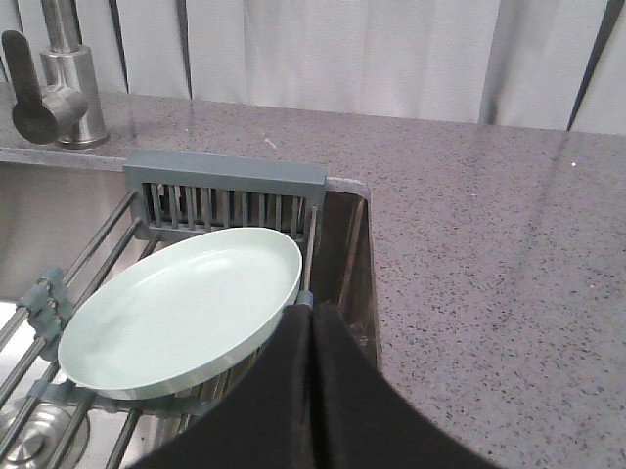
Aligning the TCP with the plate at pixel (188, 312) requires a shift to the left.
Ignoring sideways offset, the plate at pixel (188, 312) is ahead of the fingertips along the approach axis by 228 millimetres.
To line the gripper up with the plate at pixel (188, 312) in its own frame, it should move 96 millimetres left and 132 millimetres down.
